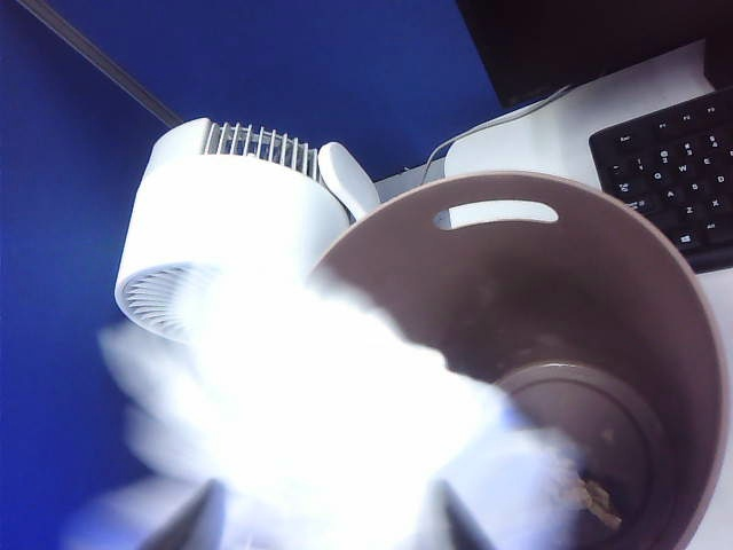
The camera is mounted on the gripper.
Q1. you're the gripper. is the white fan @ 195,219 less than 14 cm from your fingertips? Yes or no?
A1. No.

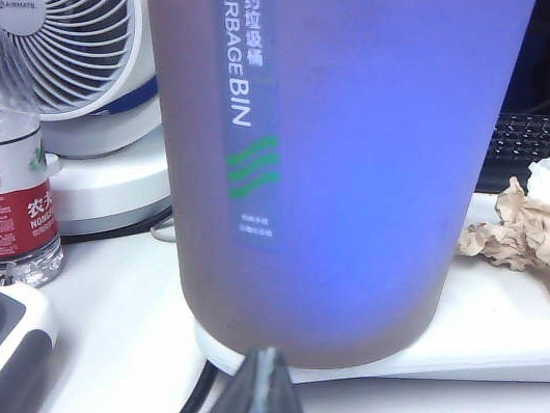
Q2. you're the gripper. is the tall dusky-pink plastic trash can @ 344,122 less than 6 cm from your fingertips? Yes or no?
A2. No.

